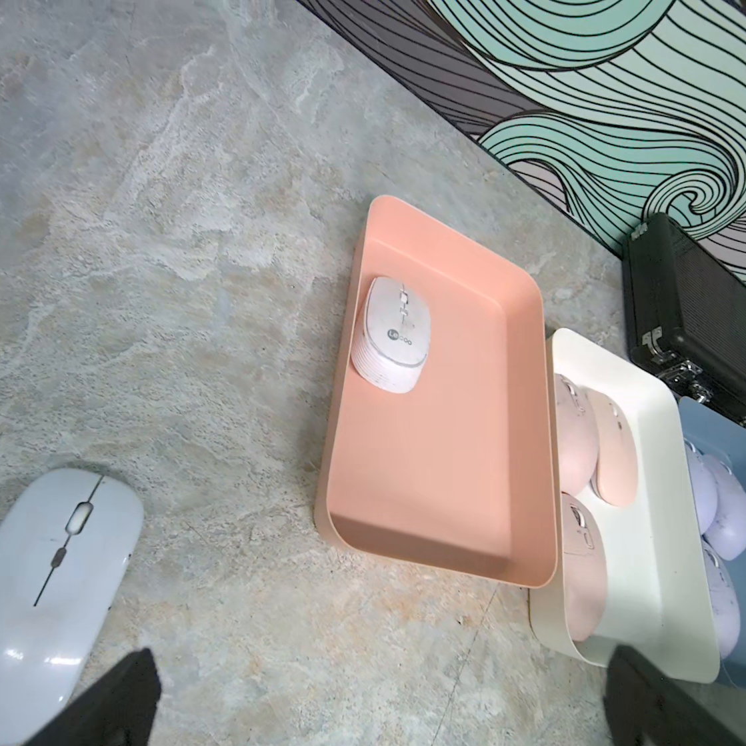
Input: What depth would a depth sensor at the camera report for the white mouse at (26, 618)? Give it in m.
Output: In camera coordinates, the white mouse at (26, 618) has a depth of 0.19 metres.
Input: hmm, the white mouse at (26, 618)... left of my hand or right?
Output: With the gripper as reference, the white mouse at (26, 618) sits to the left.
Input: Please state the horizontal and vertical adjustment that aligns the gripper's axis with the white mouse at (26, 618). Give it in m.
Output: The in-plane displacement from the gripper axis to the white mouse at (26, 618) amounts to 0.15 metres to the left and 0.07 metres down.
